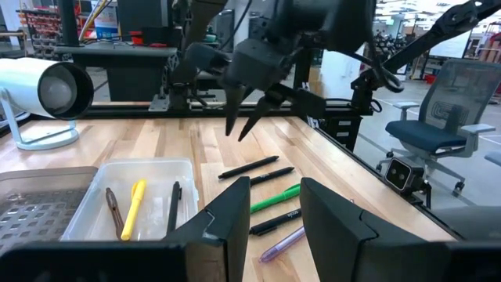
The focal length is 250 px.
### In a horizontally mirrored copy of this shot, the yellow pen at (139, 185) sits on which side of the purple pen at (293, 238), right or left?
right

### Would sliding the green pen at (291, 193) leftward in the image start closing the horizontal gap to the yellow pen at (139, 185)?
yes

